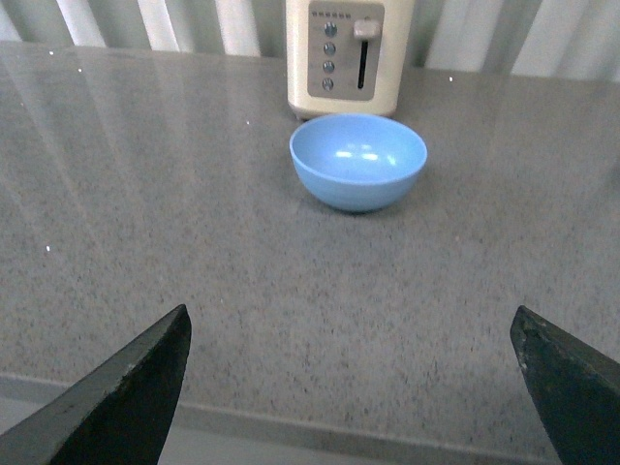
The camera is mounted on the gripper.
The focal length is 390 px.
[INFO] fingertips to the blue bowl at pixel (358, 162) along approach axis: 33.7 centimeters
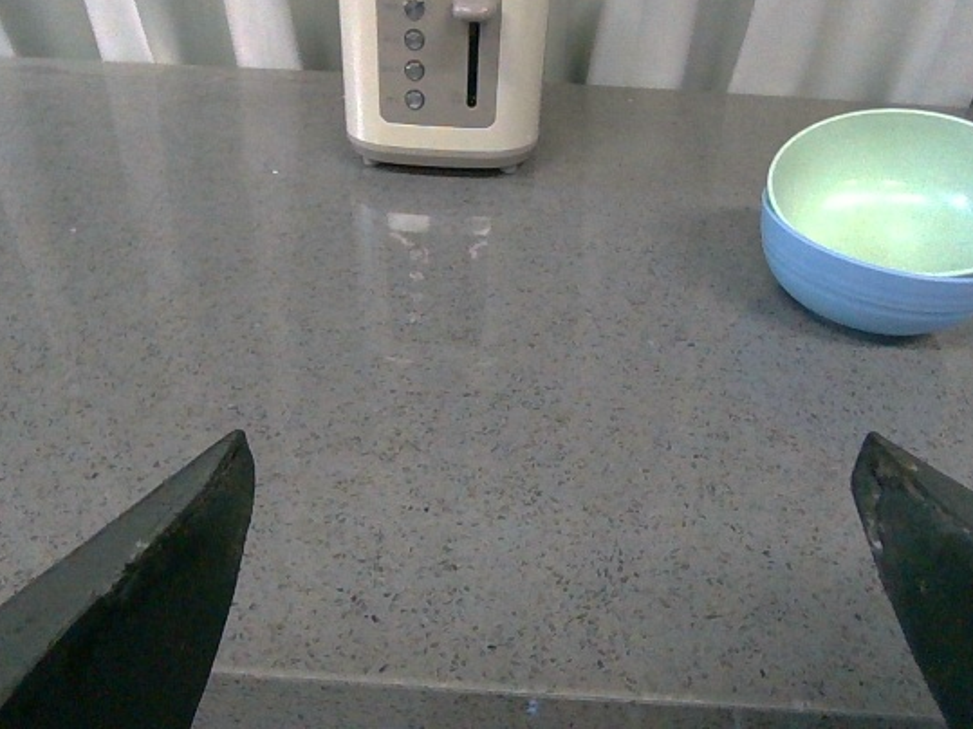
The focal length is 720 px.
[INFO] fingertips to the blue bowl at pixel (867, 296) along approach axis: 22.7 centimeters
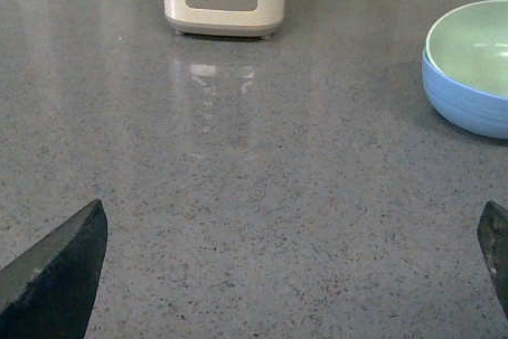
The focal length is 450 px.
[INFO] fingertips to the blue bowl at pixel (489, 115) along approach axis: 22.4 centimeters
